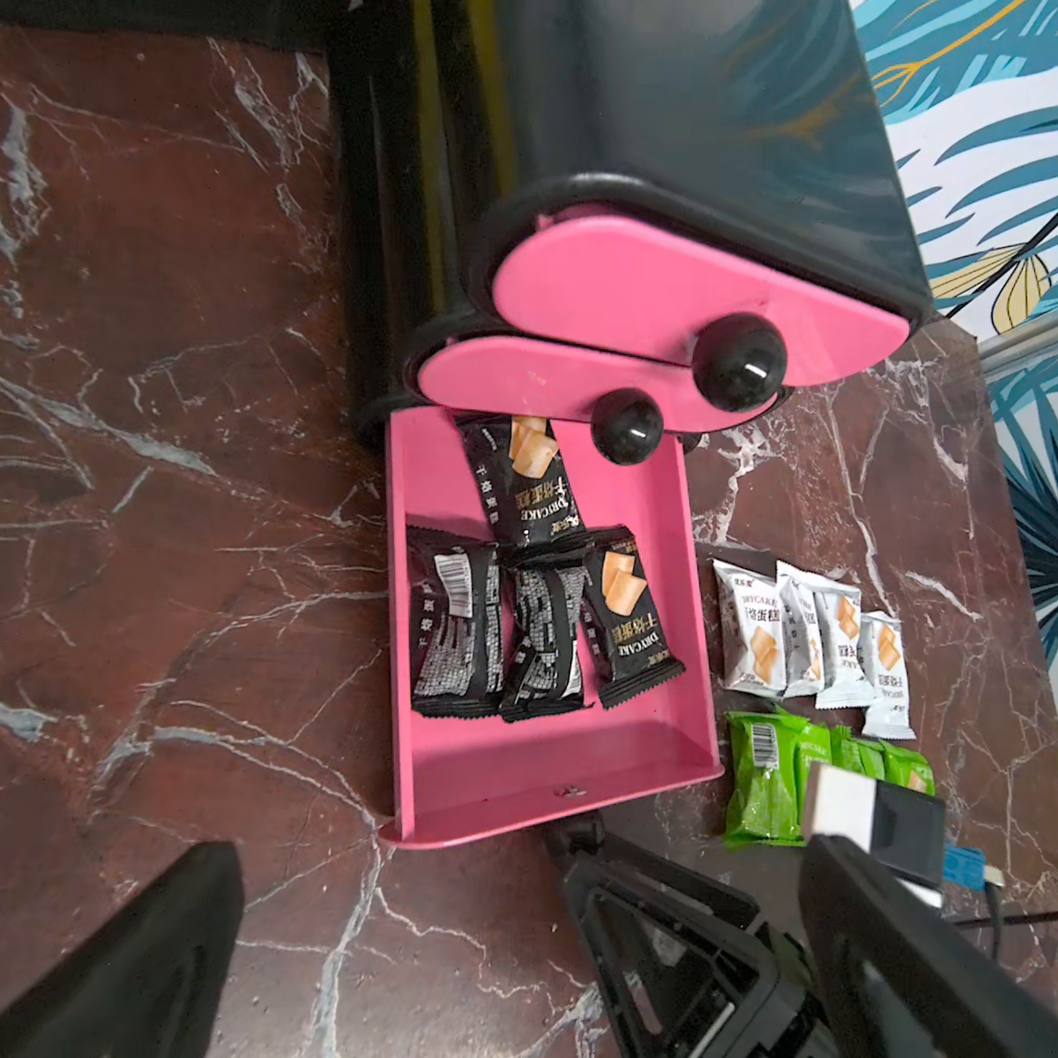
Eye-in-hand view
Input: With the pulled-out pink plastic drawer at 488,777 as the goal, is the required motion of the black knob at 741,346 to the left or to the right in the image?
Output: Left.
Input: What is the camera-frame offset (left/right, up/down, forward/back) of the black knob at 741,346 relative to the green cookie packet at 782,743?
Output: Left by 8.4 centimeters / up by 17.5 centimeters / back by 15.9 centimeters.
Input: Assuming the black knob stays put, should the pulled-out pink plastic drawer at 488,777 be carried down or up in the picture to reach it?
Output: Up.
